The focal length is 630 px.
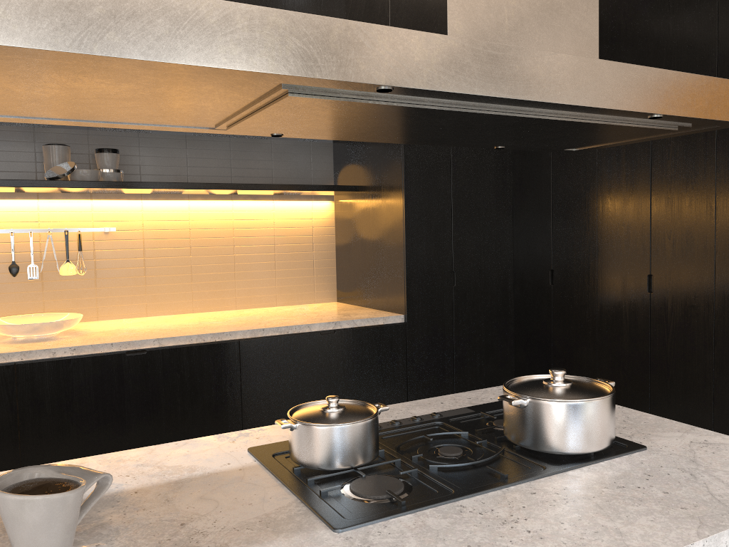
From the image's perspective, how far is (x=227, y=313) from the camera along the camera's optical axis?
14.3ft

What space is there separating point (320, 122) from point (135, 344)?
2400mm

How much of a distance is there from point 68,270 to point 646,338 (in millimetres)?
3481

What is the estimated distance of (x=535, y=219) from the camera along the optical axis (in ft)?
13.8

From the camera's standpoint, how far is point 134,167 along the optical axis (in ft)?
13.6

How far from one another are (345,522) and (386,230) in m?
3.14

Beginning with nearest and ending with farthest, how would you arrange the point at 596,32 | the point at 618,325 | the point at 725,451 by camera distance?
the point at 596,32, the point at 725,451, the point at 618,325

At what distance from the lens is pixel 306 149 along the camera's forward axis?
15.5 feet

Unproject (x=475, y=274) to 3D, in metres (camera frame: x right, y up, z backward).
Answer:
(0.75, -0.01, -4.26)

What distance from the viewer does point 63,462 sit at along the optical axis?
1490 millimetres

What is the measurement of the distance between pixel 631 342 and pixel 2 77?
3.43 meters

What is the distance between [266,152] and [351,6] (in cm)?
324

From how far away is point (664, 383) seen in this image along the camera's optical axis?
3405 millimetres

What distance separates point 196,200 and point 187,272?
50 cm

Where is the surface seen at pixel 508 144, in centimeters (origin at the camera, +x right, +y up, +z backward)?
(37, 33, -162)

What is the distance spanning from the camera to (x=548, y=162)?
4.07 metres

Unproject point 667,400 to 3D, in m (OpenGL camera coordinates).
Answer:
(1.63, -0.68, -3.40)

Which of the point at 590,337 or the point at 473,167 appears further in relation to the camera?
the point at 473,167

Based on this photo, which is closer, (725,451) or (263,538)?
(263,538)

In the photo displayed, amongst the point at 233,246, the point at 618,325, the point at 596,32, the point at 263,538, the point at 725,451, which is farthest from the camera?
the point at 233,246

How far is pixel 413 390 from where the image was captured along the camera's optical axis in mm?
4063

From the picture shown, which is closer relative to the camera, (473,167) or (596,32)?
(596,32)

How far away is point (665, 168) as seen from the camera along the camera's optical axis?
131 inches
